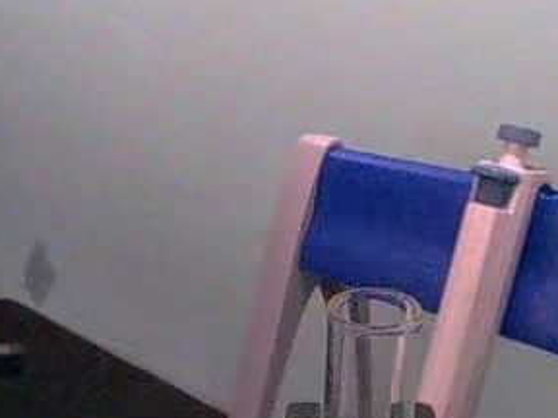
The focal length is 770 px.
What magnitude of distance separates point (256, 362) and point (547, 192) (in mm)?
179

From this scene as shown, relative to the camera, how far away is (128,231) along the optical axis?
738 millimetres

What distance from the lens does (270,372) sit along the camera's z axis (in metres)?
0.411

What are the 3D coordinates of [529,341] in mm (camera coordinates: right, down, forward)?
(106, 56, 319)

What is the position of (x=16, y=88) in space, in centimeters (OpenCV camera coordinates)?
(-28.1, -13.1, 83.3)

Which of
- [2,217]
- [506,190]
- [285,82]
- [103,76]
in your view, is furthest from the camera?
[2,217]

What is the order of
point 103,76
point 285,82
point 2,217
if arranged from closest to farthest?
1. point 285,82
2. point 103,76
3. point 2,217

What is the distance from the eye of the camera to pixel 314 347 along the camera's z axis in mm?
590

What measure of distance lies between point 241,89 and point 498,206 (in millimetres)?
333

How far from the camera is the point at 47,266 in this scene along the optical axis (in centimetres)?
84.9

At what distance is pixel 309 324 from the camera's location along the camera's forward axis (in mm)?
590

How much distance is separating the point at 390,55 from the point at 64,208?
1.432ft

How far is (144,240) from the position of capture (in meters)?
0.724

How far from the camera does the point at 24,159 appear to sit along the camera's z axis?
84.8 centimetres

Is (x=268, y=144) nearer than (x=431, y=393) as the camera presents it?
No

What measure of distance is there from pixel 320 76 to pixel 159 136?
0.639 ft

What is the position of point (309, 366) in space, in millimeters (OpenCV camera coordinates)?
(24, 123, 598)

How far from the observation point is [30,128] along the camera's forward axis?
82.9cm

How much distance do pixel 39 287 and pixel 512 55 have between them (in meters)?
0.614

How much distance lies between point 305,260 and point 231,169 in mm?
233

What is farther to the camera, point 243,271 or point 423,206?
point 243,271

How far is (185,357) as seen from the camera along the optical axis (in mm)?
709

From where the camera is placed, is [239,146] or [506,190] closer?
[506,190]
